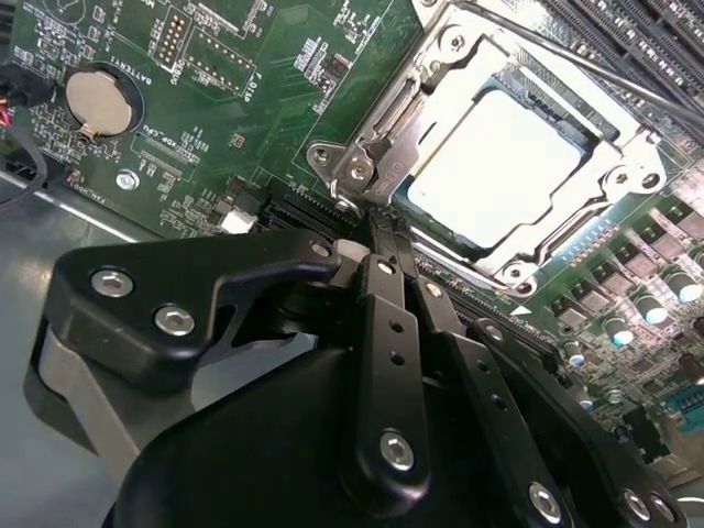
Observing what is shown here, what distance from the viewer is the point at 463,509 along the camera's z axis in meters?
0.065

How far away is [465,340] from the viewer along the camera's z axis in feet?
0.331

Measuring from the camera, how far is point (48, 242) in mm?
144

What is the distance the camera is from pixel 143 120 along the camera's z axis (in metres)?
0.141

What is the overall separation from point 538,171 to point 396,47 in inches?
2.26

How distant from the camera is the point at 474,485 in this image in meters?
0.070

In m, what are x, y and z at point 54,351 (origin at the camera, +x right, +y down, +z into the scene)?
(-0.048, 0.014, 0.070)

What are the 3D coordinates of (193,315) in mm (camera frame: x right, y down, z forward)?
(-26, 9, 73)

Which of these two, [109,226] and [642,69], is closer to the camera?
[642,69]

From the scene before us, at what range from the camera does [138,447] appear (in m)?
0.060

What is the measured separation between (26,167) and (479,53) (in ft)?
0.485

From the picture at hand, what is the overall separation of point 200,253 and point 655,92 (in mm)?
135

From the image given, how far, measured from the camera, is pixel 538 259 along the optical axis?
0.517ft

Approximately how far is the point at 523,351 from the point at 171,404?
0.287 ft

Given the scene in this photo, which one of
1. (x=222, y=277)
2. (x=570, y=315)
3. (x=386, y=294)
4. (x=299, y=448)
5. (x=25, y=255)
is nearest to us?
(x=299, y=448)

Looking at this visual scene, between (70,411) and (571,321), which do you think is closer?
(70,411)

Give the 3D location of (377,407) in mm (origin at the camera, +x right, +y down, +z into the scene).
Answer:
(4, 23, 69)

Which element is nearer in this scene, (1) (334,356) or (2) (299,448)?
(2) (299,448)

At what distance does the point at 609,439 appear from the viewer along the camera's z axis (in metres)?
0.092

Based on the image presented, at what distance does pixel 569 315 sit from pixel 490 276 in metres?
0.036

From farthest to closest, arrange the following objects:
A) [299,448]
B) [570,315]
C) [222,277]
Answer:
[570,315] > [222,277] > [299,448]

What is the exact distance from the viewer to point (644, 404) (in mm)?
207

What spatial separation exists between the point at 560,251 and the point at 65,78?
177 mm
